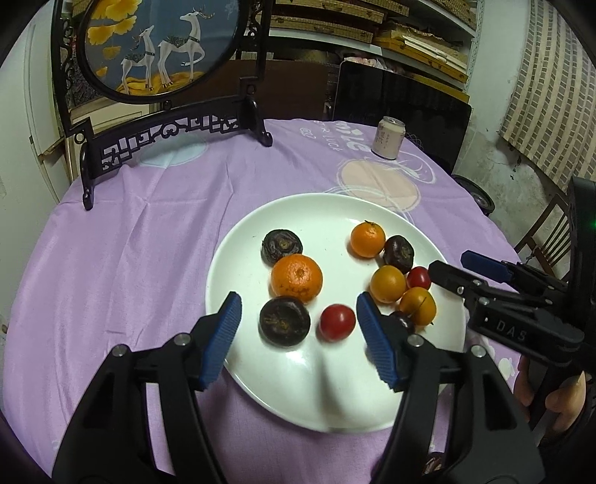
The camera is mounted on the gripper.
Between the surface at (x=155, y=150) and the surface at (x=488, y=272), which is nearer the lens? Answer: The surface at (x=488, y=272).
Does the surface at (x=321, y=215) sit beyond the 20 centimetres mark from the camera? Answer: Yes.
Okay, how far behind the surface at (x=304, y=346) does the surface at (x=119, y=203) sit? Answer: 9.5 centimetres.
